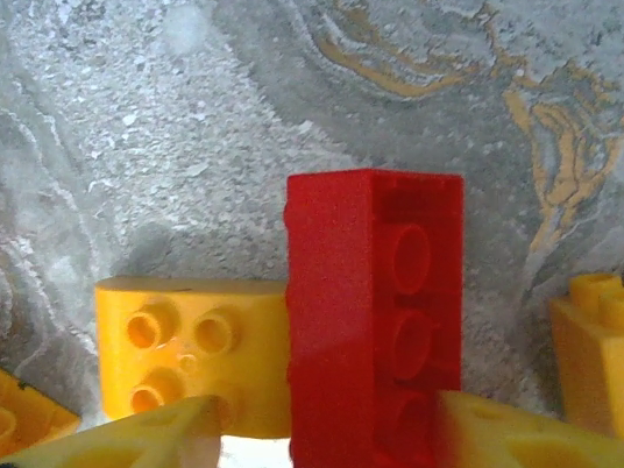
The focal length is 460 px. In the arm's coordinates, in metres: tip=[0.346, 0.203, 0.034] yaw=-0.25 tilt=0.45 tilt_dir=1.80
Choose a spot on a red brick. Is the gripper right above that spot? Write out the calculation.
Red brick: at (377, 337)
Going straight down, the gripper lands at: (325, 415)
Gap right in the picture ≈ 0.013 m
Gap up in the picture ≈ 0.021 m
Picture right, in the arm's axes = (cos(yaw), sin(yaw)) = (cos(-0.25), sin(-0.25)) = (0.969, -0.247)
Picture up, in the arm's axes = (-sin(yaw), cos(yaw)) = (0.247, 0.969)
Move = gap right · picture right + gap up · picture up = 0.013 · (0.969, -0.247) + 0.021 · (0.247, 0.969) = (0.018, 0.017) m
Target = tip + move = (0.346, 0.203) + (0.018, 0.017) = (0.364, 0.220) m
Distance to move = √(0.018² + 0.017²) = 0.025 m
Lined up (within 0.02 m)? 0.025 ≥ 0.02, so no
